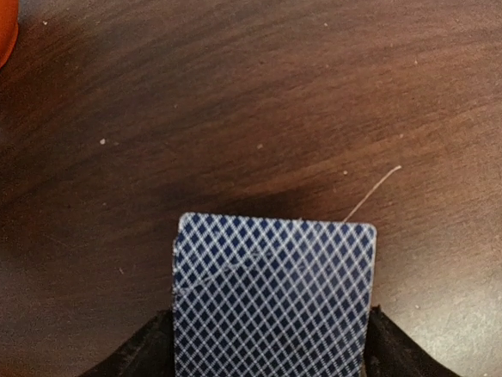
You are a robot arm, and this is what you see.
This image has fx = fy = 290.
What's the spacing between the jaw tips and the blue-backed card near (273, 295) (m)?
0.026
